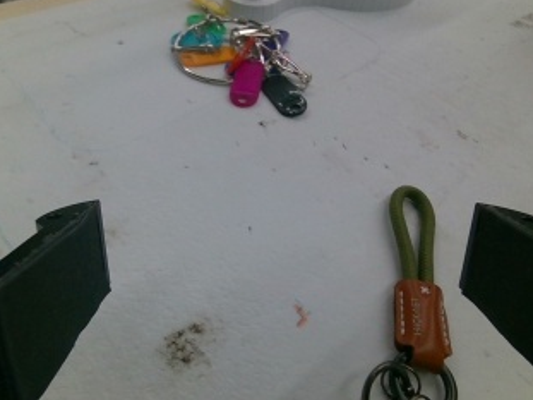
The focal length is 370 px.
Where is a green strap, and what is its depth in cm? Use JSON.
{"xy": [417, 270], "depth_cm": 18.6}
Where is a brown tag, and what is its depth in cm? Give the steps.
Location: (422, 325)
Edge pixels: (423, 282), (423, 368)
Span in pixels = 368 - 282 = 86 px
Real span ≈ 3.8 cm
Distance from the camera = focal length · real span / span in pixels = 370 · 3.8 / 86 = 16.3 cm
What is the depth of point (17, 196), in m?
0.208
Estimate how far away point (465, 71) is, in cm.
32.3
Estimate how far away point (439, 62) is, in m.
0.330
